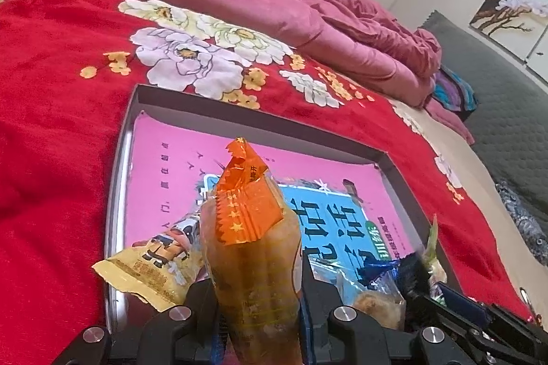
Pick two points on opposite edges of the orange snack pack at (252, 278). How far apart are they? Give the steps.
Real size ~ 2.6 cm
Edges: (213, 284), (301, 271)
Size in pixels = sqrt((301 - 213)**2 + (284 - 271)**2) = 89 px
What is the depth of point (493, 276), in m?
0.366
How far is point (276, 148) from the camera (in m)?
0.287
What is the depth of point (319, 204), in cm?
26.2
